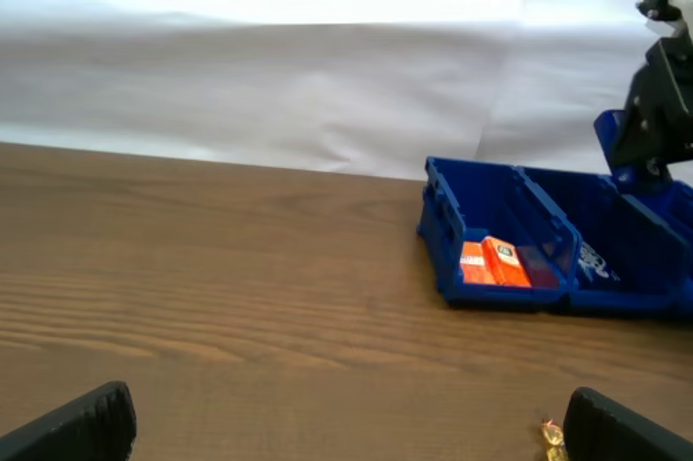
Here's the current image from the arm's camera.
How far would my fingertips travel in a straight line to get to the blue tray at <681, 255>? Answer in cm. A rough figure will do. 40 cm
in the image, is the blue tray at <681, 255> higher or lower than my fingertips higher
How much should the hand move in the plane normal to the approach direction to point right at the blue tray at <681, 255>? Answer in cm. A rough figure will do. right 27 cm, down 10 cm
